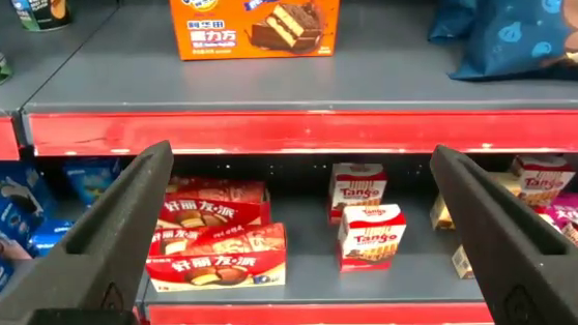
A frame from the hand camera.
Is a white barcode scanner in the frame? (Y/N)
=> N
